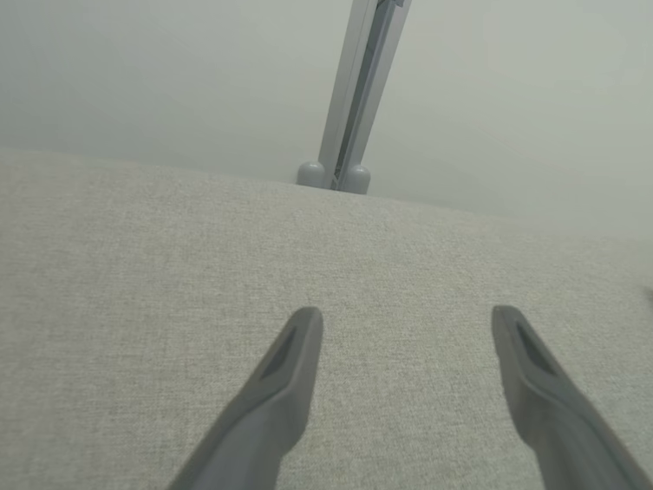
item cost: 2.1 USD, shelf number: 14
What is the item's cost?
2.1 USD
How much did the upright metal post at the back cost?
Can't tell from the photo.
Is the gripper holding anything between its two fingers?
No, there is nothing between the fingers.
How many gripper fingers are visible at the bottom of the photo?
There are two gripper fingers.
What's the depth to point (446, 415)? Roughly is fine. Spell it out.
seven inches
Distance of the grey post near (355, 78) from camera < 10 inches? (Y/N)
N
